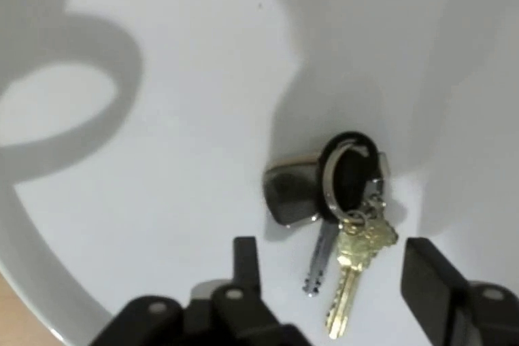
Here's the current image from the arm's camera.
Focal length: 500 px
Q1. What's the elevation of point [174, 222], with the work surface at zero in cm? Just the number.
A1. 0.0

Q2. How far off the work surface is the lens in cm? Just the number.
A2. 18.7

